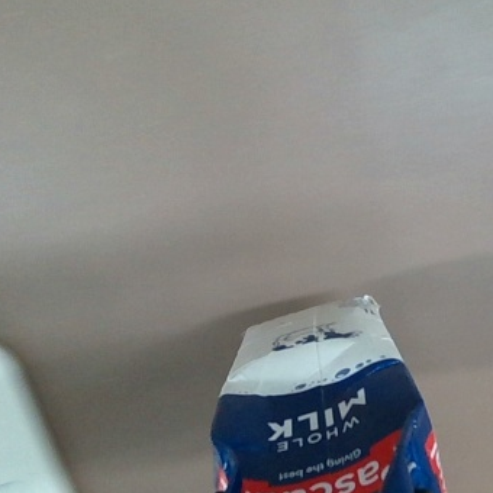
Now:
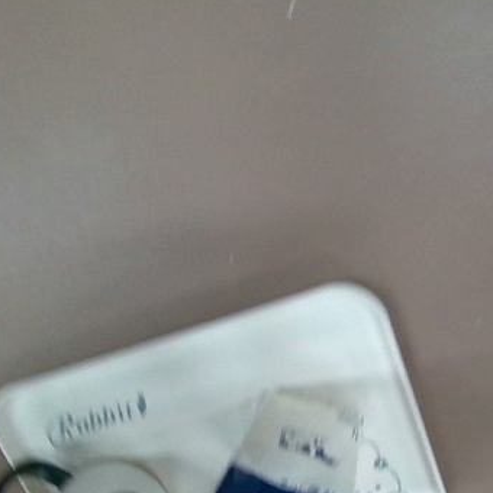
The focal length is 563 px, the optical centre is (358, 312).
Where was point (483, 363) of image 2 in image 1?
[113, 421]
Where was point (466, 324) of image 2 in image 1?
[93, 383]
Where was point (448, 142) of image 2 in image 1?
[60, 217]
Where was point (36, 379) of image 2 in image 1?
out of view
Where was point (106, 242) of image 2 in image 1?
out of view
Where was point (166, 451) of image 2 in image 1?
out of view
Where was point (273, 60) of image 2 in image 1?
out of view
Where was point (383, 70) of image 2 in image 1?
out of view
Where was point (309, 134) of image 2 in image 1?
out of view
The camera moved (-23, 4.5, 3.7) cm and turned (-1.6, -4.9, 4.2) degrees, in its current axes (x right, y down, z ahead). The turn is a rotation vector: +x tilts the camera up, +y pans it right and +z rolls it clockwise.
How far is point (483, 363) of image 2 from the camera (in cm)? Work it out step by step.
Match in image 1: (113, 421)
Lens distortion: small
With the camera's turn undone = (113, 421) rotated by (1.6, 4.9, -4.2) degrees = (177, 417)
Disparity in x = 177 − 483 = -306 px
Pixels from centre = 177 − 358 = -181 px
Depth = (focal length × move right − pixels from centre × move ahead) / disparity = (563 × (-23) − (-181) × 3.7) / (-306) = (-12949 − (-669.7)) / (-306) = -12279.3 / (-306) = 40.1 cm
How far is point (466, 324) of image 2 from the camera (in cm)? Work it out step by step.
Match in image 1: (93, 383)
Lens distortion: small
With the camera's turn undone = (93, 383) rotated by (1.6, 4.9, -4.2) degrees = (155, 382)
Disparity in x = 155 − 466 = -311 px
Pixels from centre = 155 − 358 = -203 px
Depth = (focal length × move right − pixels from centre × move ahead) / disparity = (563 × (-23) − (-203) × 3.7) / (-311) = (-12949 − (-751.1)) / (-311) = -12197.9 / (-311) = 39.2 cm
